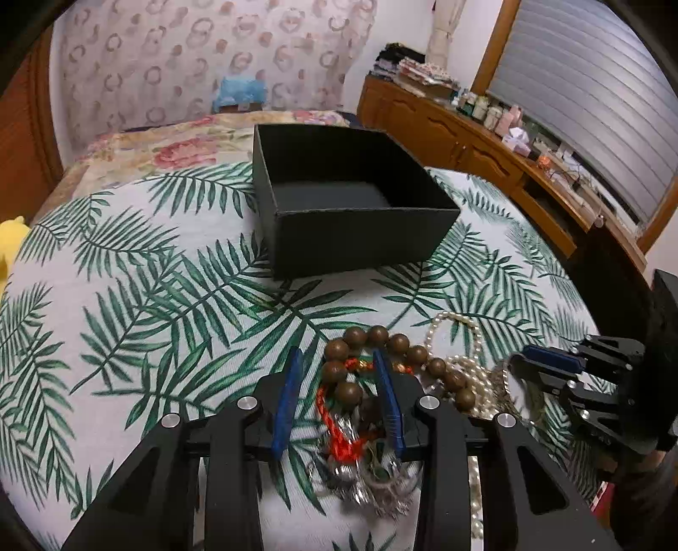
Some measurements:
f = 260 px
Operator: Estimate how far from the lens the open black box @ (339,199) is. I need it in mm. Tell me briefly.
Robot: 227 millimeters.
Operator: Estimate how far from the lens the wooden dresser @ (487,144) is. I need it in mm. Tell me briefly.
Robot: 1010 millimeters.
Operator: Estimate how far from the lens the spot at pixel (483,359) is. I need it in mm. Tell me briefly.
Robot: 164 millimeters.
